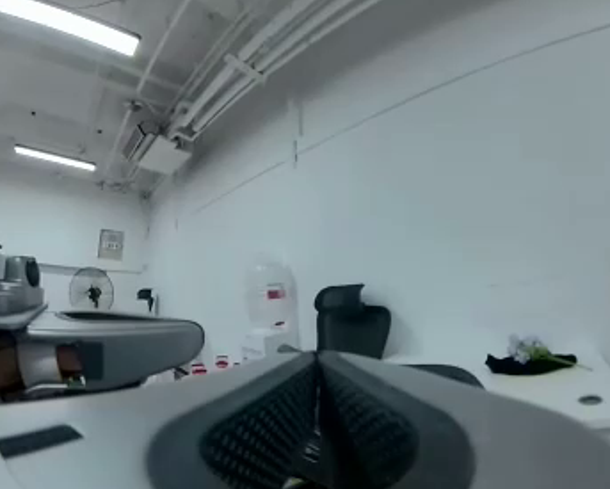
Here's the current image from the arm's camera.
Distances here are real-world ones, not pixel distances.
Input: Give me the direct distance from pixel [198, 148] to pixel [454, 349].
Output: Approximately 3.73 metres.
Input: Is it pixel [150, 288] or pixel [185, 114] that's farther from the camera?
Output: The farther one is pixel [150, 288].
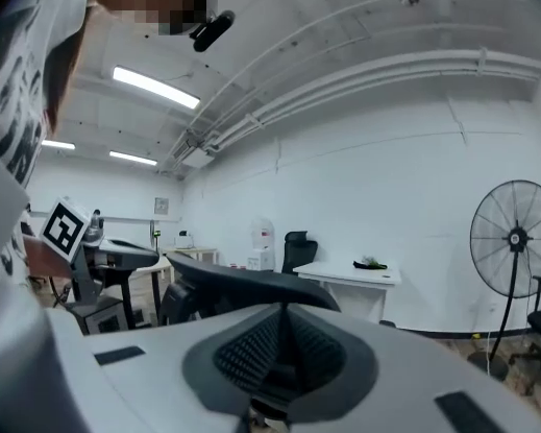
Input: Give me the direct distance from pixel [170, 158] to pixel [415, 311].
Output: Approximately 5.72 metres.
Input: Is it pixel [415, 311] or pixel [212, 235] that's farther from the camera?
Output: The farther one is pixel [212, 235].
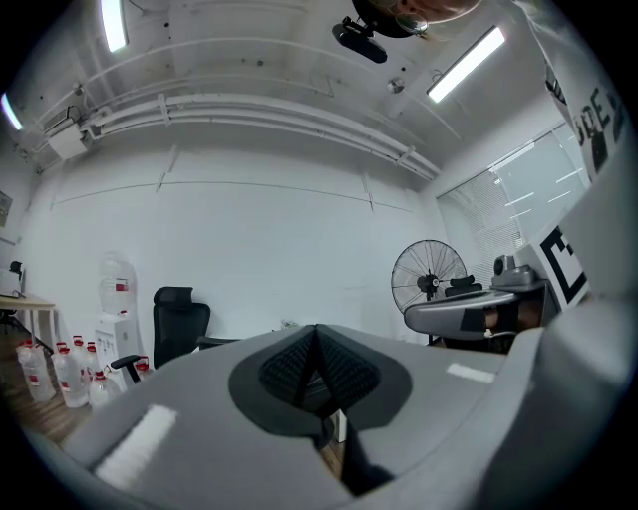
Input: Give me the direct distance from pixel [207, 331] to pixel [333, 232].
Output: Approximately 1.44 metres.
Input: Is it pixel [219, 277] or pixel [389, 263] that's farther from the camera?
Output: The farther one is pixel [389, 263].
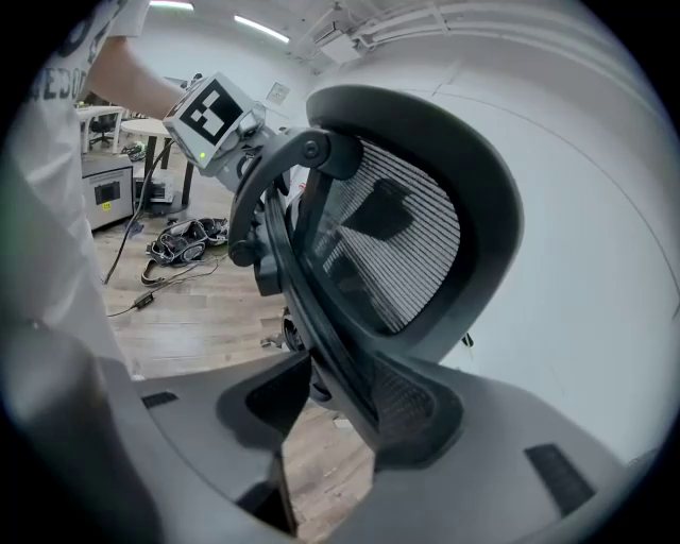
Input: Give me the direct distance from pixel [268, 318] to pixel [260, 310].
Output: Approximately 0.07 metres.
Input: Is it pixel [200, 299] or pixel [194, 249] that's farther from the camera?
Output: The farther one is pixel [194, 249].
